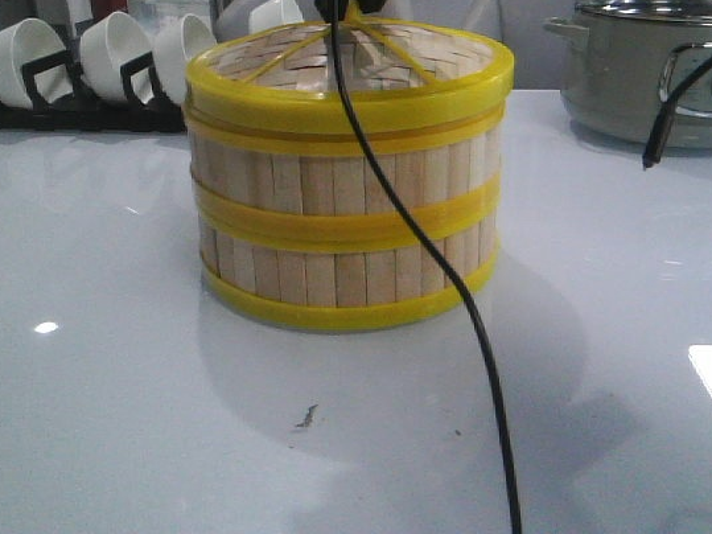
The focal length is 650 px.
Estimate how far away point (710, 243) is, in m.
0.509
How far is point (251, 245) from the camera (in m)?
0.393
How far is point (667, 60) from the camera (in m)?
0.639
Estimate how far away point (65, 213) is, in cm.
57.3
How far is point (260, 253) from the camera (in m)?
0.392
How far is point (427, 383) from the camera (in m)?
0.362
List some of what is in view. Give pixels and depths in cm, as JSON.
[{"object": "black bowl rack", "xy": [61, 99], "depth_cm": 84.5}, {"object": "grey electric cooking pot", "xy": [630, 45], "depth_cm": 65.9}]
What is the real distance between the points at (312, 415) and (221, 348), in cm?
8.6
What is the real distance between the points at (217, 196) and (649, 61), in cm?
46.6
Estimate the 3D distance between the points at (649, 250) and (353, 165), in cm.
27.1
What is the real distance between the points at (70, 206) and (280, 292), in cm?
29.6
